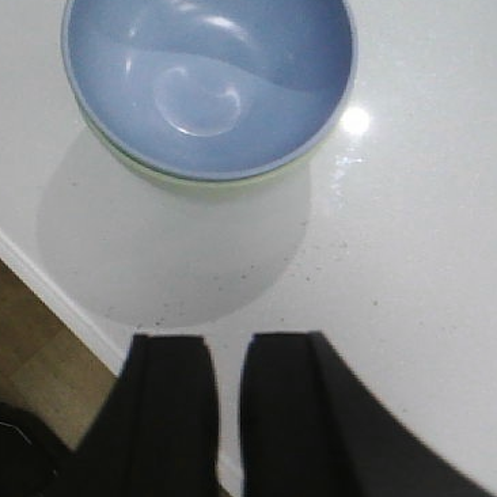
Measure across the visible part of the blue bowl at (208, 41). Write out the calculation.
Actual size ≈ 13.6 cm
Edge pixels: (63, 46), (353, 46)
Size in pixels = 353 − 63 = 290 px
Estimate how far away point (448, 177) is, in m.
0.373
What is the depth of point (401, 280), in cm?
34.6
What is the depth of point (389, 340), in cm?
33.2
